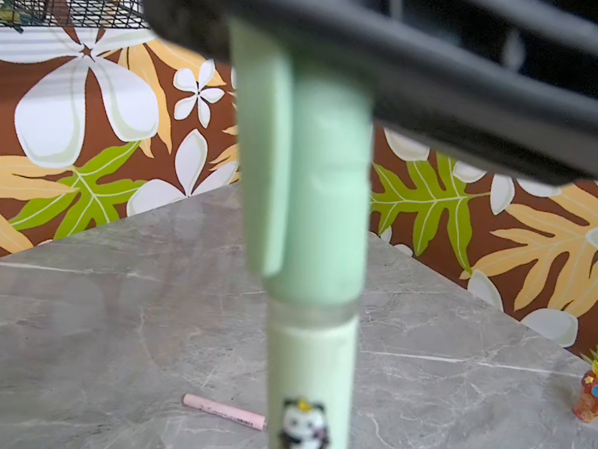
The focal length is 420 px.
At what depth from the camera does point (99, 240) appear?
57.6 cm

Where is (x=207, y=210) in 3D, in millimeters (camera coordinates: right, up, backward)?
(-149, 19, -693)

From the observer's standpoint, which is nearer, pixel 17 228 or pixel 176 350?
pixel 176 350

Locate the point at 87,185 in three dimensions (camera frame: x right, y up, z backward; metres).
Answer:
(-0.286, 0.048, -0.574)

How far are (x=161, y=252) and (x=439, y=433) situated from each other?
15.93 inches

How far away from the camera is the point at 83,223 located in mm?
591

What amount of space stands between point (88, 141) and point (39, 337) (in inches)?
9.62

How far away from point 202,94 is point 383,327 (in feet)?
1.38

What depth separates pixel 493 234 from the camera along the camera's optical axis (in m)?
0.65

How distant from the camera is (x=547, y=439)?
435 mm

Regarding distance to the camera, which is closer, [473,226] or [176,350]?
[176,350]

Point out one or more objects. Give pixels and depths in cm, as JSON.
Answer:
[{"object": "pink pen", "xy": [224, 412], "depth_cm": 38.7}]

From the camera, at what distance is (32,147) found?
50.1 centimetres

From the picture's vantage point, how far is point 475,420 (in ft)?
1.44

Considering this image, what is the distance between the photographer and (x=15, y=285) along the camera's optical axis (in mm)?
478

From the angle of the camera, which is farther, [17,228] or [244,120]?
[17,228]

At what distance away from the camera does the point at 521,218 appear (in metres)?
0.62

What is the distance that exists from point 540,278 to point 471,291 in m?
0.11
